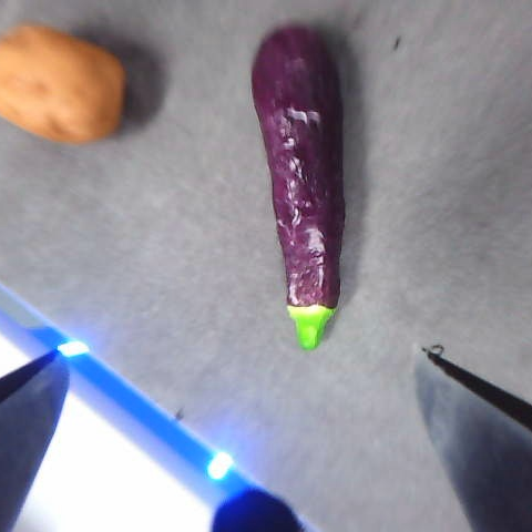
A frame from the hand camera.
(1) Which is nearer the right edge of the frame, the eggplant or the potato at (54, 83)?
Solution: the eggplant
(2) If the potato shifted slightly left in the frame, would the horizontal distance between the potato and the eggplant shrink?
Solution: no
